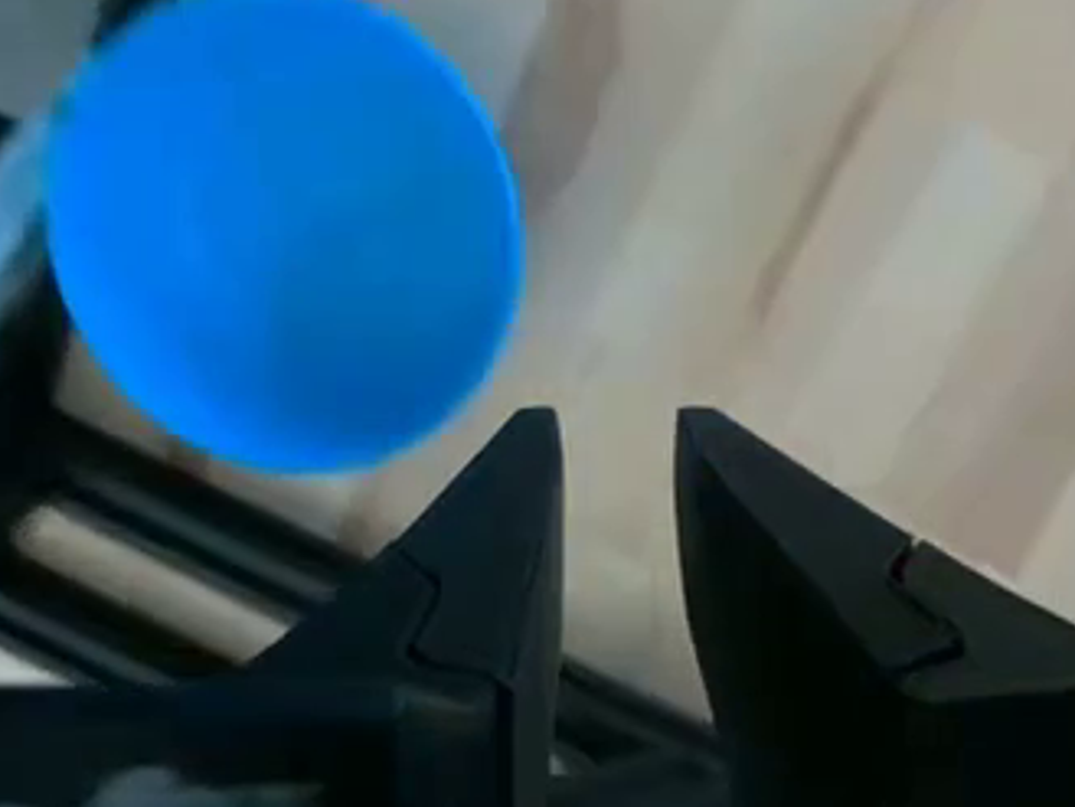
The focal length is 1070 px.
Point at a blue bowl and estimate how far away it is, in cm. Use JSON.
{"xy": [279, 191], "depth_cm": 28.0}
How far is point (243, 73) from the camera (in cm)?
26.5
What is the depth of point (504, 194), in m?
0.253
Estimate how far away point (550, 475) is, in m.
0.087
